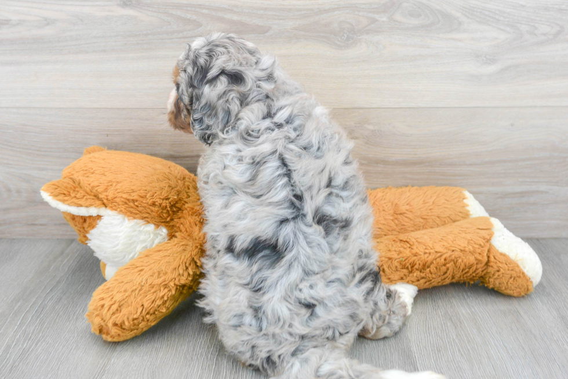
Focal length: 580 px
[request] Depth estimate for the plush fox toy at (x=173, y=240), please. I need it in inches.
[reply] Approx. 24.6 inches.
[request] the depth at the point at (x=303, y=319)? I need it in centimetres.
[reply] Approx. 52.8 centimetres.
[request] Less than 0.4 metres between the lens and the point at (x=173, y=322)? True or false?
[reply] False.
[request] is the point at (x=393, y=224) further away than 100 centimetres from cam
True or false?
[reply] False.
